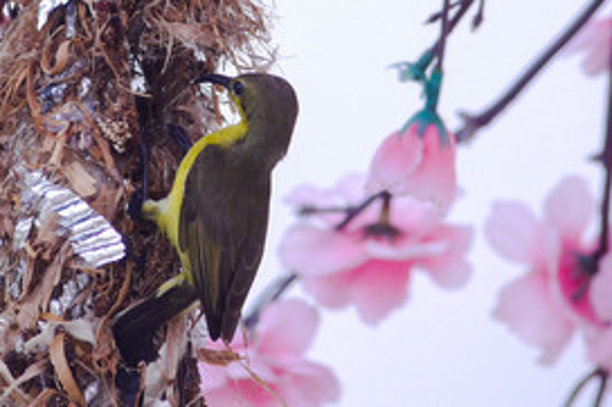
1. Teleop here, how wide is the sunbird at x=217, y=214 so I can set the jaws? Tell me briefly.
About 1.5 in across.
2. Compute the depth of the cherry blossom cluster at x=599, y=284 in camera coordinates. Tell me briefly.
27.6 in from the camera.
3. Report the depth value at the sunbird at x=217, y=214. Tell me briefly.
About 22.0 in.
